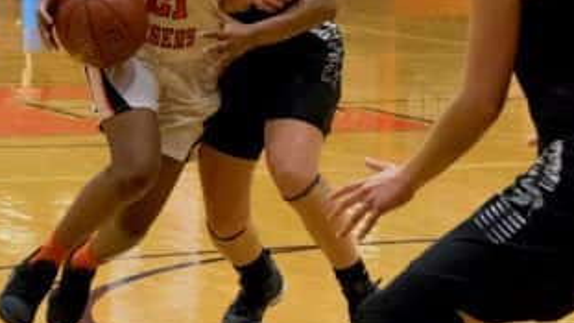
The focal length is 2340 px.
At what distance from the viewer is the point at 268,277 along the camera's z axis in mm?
7015

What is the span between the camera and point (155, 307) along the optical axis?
24.2ft

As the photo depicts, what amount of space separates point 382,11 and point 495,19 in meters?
16.2

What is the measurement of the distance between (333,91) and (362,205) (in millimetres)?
2275

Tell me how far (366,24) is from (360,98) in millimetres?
5548

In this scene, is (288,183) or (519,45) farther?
(288,183)

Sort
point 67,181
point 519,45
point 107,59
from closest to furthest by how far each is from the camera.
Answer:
point 519,45, point 107,59, point 67,181

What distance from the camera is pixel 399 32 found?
18318 mm

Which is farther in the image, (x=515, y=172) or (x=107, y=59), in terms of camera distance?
(x=515, y=172)

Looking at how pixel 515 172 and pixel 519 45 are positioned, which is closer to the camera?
pixel 519 45

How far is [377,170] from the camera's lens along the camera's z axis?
4673mm

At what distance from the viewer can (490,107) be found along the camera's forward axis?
4403mm

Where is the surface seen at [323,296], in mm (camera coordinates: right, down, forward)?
(121, 441, 7667)

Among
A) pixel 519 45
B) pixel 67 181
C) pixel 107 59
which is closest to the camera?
pixel 519 45

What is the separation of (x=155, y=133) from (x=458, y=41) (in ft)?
37.2

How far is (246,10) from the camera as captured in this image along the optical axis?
652cm

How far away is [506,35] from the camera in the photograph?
4413mm

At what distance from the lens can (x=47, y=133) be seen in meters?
11.8

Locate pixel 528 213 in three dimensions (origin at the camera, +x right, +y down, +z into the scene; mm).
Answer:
(456, 98, 4396)

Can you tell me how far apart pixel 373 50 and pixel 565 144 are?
12291 millimetres

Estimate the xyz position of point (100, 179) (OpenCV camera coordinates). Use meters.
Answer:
(-0.51, 0.05, 6.44)

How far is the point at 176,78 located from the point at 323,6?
0.46 meters

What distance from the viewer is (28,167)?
10.5 metres
